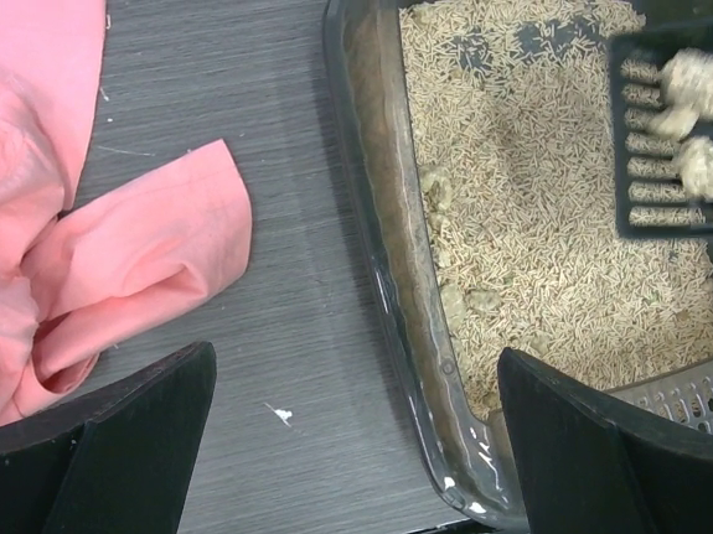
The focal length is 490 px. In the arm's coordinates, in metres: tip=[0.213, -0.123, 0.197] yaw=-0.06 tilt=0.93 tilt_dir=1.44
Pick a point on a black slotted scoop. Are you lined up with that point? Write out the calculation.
Black slotted scoop: at (655, 210)
Where the gripper would land if it went straight down: (332, 335)
Offset right in the image: about 0.141 m
Offset up in the image: about 0.063 m
Image right, in the arm's axes = (cos(yaw), sin(yaw)) = (cos(-0.06), sin(-0.06)) = (0.998, -0.060)
Image up, in the arm's axes = (-sin(yaw), cos(yaw)) = (0.060, 0.998)
Move = offset right * image right + offset up * image up = 0.141 * (0.998, -0.060) + 0.063 * (0.060, 0.998) = (0.144, 0.054) m
Goal = tip + move = (0.213, -0.123) + (0.144, 0.054) = (0.357, -0.069) m
Length of the move = sqrt(0.144^2 + 0.054^2) = 0.154 m
Lined up (within 0.02 m)? 0.154 >= 0.02, so no
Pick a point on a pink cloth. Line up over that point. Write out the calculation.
Pink cloth: at (57, 290)
Where the gripper would land if it went straight down: (332, 335)
Offset right in the image: about -0.168 m
Offset up in the image: about 0.026 m
Image right, in the arm's axes = (cos(yaw), sin(yaw)) = (cos(-0.06), sin(-0.06)) = (0.998, -0.060)
Image up, in the arm's axes = (-sin(yaw), cos(yaw)) = (0.060, 0.998)
Move = offset right * image right + offset up * image up = -0.168 * (0.998, -0.060) + 0.026 * (0.060, 0.998) = (-0.166, 0.036) m
Goal = tip + move = (0.213, -0.123) + (-0.166, 0.036) = (0.047, -0.087) m
Length of the move = sqrt((-0.166)^2 + 0.036^2) = 0.170 m
Lined up before the move (within 0.02 m)? 0.170 >= 0.02, so no
